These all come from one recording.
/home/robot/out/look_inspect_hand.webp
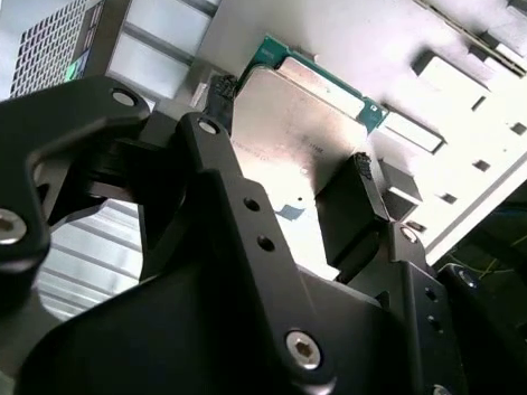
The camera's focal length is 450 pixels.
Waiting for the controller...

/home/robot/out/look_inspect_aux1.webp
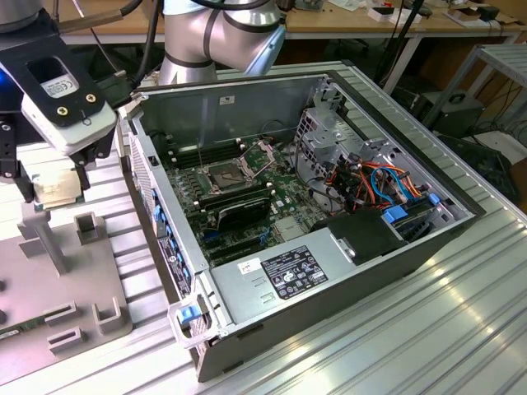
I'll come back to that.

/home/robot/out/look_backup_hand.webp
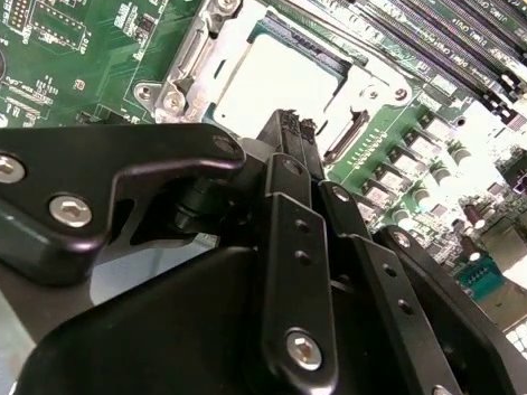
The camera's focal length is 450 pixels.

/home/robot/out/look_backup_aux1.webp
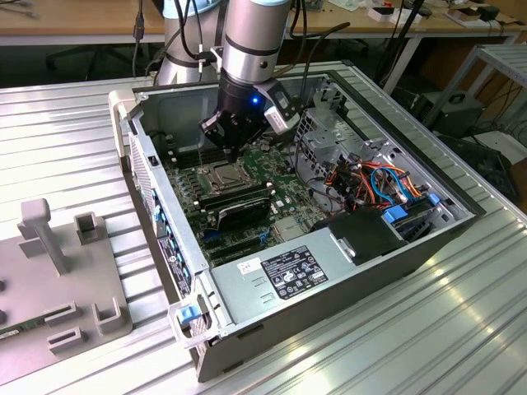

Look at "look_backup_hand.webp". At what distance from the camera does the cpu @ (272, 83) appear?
~184 millimeters
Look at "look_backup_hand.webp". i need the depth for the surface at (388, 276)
~99 millimeters
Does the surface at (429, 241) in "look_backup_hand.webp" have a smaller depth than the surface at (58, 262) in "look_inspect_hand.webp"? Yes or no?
Yes
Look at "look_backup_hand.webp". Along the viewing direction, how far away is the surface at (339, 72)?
~186 millimeters
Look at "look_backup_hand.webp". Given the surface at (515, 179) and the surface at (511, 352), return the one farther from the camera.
The surface at (515, 179)
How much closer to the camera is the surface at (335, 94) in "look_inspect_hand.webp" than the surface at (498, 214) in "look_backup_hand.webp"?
91 millimeters
